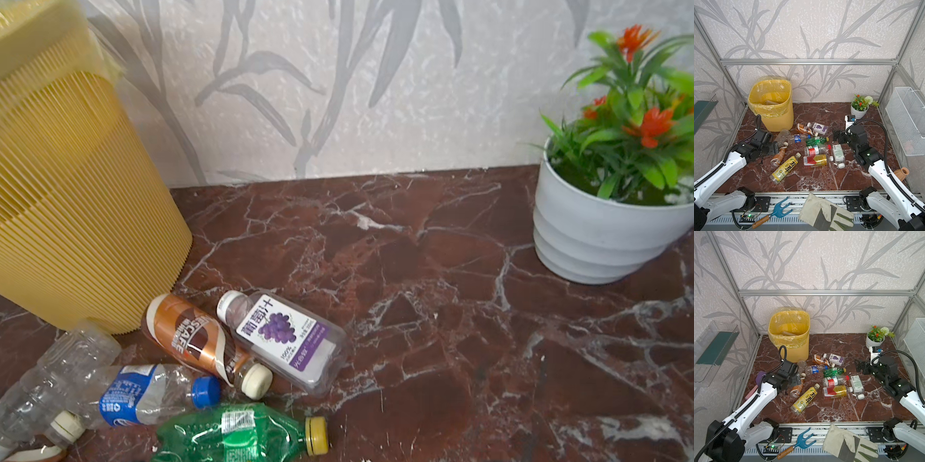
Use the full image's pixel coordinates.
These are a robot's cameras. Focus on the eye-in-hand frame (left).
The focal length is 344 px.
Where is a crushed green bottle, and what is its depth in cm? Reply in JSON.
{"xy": [239, 443], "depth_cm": 31.2}
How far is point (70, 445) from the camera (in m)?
0.390
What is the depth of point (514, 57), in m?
0.412
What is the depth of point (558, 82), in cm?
42.0
